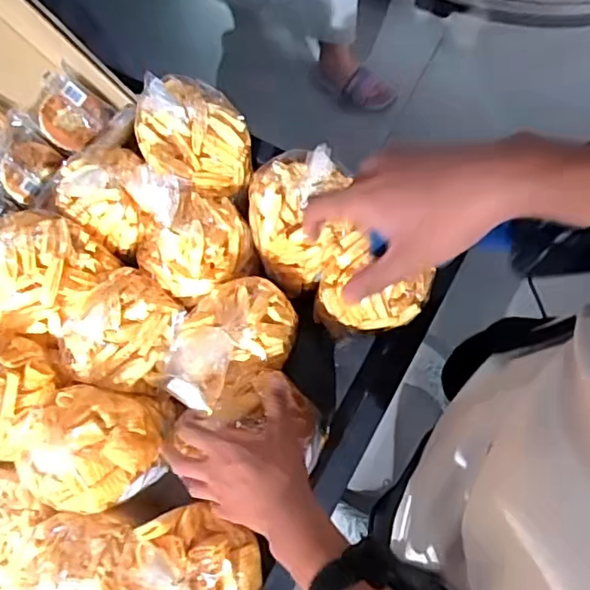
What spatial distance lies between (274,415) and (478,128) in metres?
1.750

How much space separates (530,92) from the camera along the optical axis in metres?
1.947

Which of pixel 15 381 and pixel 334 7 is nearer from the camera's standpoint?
pixel 15 381

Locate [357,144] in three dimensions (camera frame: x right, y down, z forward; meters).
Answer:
(0.198, -0.476, 1.835)

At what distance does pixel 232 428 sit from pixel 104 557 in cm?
18.5

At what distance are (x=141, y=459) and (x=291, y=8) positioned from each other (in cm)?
114.7

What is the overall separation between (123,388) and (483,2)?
1549 mm

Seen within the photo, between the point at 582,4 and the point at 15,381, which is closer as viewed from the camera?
the point at 15,381

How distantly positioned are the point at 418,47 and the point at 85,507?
5.055ft

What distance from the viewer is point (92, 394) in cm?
58.7

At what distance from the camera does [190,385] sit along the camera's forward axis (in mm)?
539

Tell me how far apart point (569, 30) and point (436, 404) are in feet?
3.937

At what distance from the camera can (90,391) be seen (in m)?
0.589

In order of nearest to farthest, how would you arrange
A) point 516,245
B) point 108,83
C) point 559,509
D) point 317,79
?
point 559,509 < point 516,245 < point 108,83 < point 317,79

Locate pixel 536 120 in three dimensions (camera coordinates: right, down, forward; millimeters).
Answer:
(866, -626, 2081)

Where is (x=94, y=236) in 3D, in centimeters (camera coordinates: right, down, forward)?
(-22.6, -6.6, 65.6)

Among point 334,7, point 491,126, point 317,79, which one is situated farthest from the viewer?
point 491,126

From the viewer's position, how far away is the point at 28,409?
60.3 centimetres

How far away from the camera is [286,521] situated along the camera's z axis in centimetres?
44.7

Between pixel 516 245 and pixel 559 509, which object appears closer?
pixel 559 509

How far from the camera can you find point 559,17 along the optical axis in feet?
5.423

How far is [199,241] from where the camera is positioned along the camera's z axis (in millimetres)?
637

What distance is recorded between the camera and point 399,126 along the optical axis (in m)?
1.866
